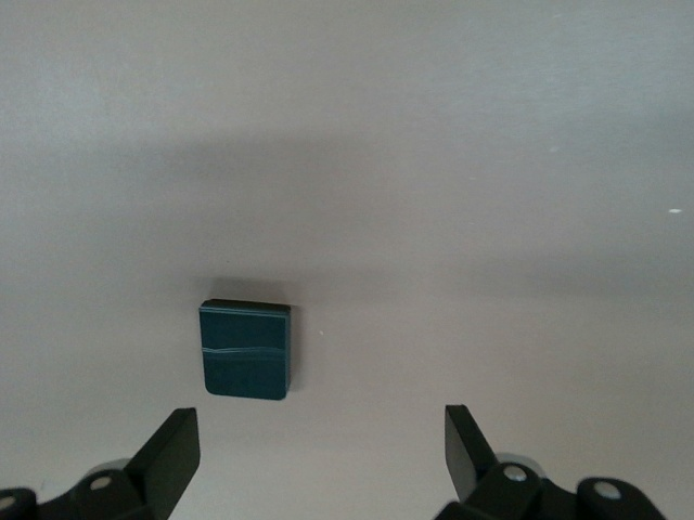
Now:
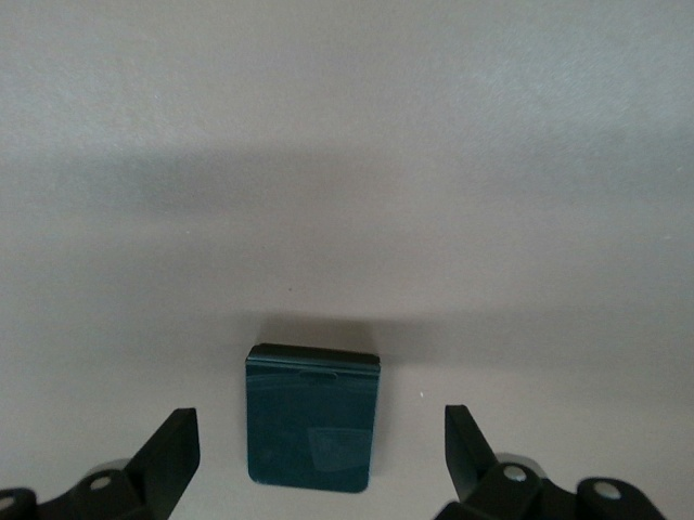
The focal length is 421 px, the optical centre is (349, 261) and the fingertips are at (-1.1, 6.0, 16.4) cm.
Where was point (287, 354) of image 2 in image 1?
[233, 305]
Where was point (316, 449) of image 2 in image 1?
[249, 369]
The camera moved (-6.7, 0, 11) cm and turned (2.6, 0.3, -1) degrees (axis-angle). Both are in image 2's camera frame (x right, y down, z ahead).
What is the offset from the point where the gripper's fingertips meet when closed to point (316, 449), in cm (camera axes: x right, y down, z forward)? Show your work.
Match in image 1: (249, 369)
Lens distortion: small
With the camera's turn undone = (249, 369) rotated by (-2.6, -0.3, 1) degrees = (243, 388)
Shift in x = 243 - 316 = -73 px
Pixels from centre = 243 - 349 = -106 px
Depth = (focal length · move right - pixels from centre · move ahead) / shift = (421 · (-6.7) - (-106) · 11) / (-73) = (-2820.7 - (-1166)) / (-73) = -1654.7 / (-73) = 22.7 cm
Right of the camera = (x - centre x) · depth / focal length = (316 - 349) · 22.7 / 421 = -1.8 cm
Down from the camera = (y - centre y) · depth / focal length = (449 - 261) · 22.7 / 421 = 10.1 cm
From the fingertips = (right, down, depth) - fingertips = (-1.8, 10.1, 22.7) - (-1.1, 6.0, 16.4) = (-0.7, 4.1, 6.3) cm
Would the fingertips close on that exact spot? no
